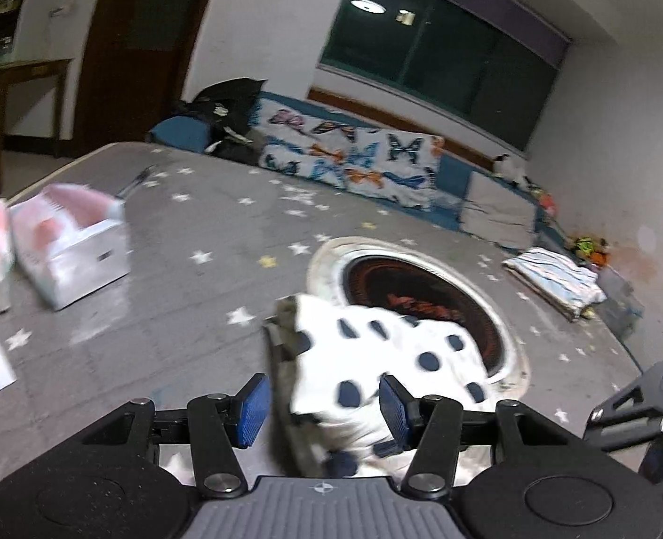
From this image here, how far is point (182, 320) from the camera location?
0.898 feet

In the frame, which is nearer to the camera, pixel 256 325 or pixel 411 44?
pixel 256 325

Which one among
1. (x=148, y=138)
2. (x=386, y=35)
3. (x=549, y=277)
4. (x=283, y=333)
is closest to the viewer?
(x=283, y=333)

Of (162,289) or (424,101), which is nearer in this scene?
(162,289)

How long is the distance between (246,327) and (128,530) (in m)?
0.260

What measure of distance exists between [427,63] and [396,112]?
0.586 m

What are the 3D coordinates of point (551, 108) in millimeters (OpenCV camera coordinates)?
(2010, -1527, 2515)

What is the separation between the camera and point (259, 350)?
0.276 metres

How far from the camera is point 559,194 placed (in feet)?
7.677

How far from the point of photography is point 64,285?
0.224m

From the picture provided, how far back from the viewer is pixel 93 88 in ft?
6.016

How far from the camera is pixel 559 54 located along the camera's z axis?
228.5cm

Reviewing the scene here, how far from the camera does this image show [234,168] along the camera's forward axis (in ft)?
2.079

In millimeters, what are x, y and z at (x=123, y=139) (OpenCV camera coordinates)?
(-1483, -964, 2082)

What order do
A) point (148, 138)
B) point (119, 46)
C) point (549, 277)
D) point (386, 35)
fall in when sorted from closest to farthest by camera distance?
point (549, 277), point (148, 138), point (119, 46), point (386, 35)

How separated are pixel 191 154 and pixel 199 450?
0.679 meters

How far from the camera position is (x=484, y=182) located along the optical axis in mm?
2113

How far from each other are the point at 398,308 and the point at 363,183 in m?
1.598

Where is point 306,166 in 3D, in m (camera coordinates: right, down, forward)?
(-0.130, -0.543, 1.800)

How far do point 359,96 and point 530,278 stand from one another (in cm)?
223.5

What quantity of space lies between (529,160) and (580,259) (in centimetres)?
136.1

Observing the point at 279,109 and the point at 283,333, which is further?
the point at 279,109

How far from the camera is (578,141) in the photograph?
2169mm
